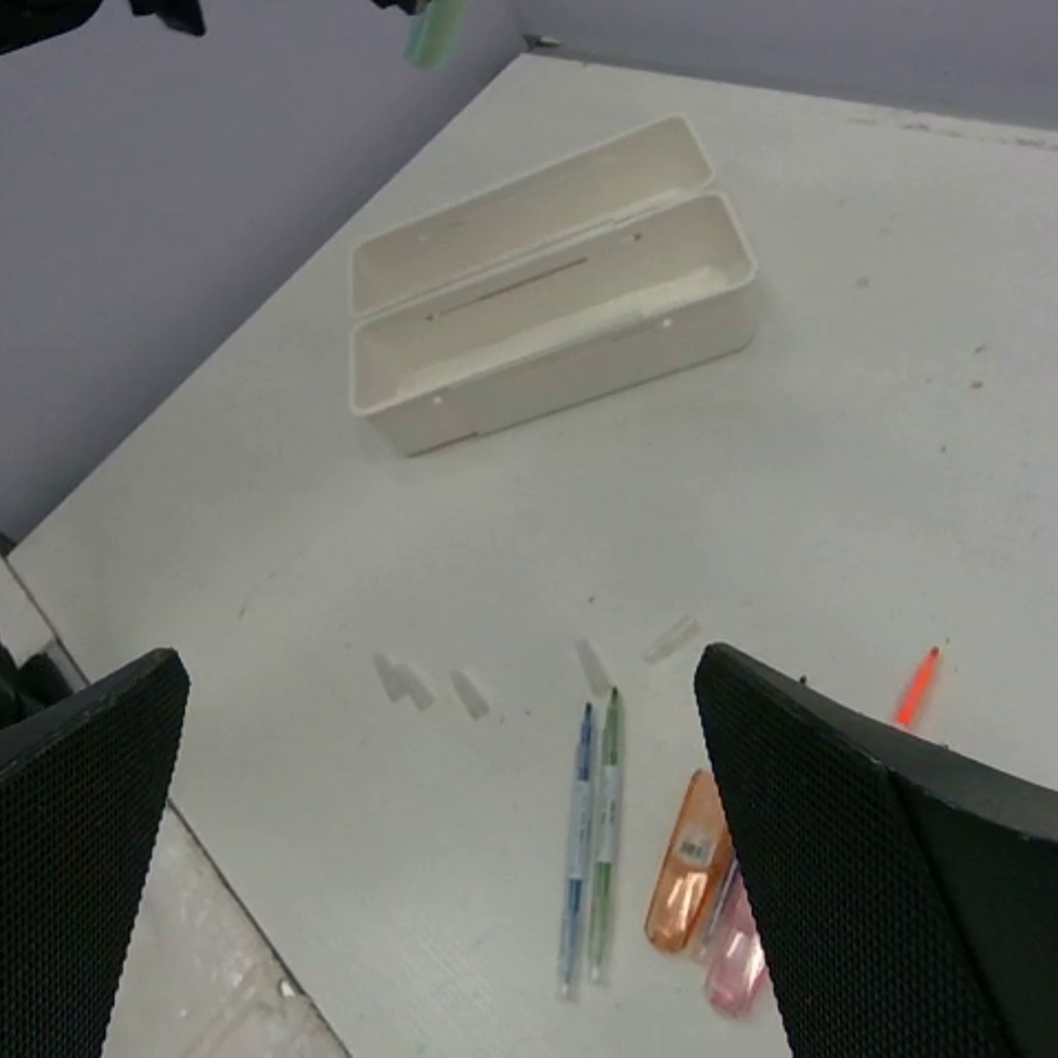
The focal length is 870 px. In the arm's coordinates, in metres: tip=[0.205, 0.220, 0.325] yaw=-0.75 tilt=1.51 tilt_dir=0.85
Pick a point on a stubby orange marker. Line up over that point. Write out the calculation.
Stubby orange marker: at (913, 695)
Spot straight below the gripper: (724, 960)
Offset right in the picture: about 0.107 m
Offset up in the picture: about 0.107 m
Picture right, in the arm's axes = (cos(yaw), sin(yaw)) = (cos(-0.75), sin(-0.75)) = (0.732, -0.682)
Picture up, in the arm's axes = (-sin(yaw), cos(yaw)) = (0.682, 0.732)
Move = offset right * picture right + offset up * picture up = 0.107 * (0.732, -0.682) + 0.107 * (0.682, 0.732) = (0.151, 0.005) m
Goal = tip + move = (0.205, 0.220) + (0.151, 0.005) = (0.356, 0.225) m
Distance to move = sqrt(0.151^2 + 0.005^2) = 0.151 m
Lined up already (within 0.02 m)? 0.151 >= 0.02, so no
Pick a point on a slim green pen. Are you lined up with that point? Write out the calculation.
Slim green pen: at (611, 781)
Spot straight below the gripper: (724, 960)
Offset right in the picture: about -0.041 m
Offset up in the picture: about 0.086 m
Picture right, in the arm's axes = (cos(yaw), sin(yaw)) = (cos(-0.75), sin(-0.75)) = (0.732, -0.682)
Picture up, in the arm's axes = (-sin(yaw), cos(yaw)) = (0.682, 0.732)
Move = offset right * picture right + offset up * picture up = -0.041 * (0.732, -0.682) + 0.086 * (0.682, 0.732) = (0.029, 0.091) m
Goal = tip + move = (0.205, 0.220) + (0.029, 0.091) = (0.234, 0.311) m
Distance to move = sqrt(0.029^2 + 0.091^2) = 0.096 m
Lined up (within 0.02 m)? 0.096 >= 0.02, so no
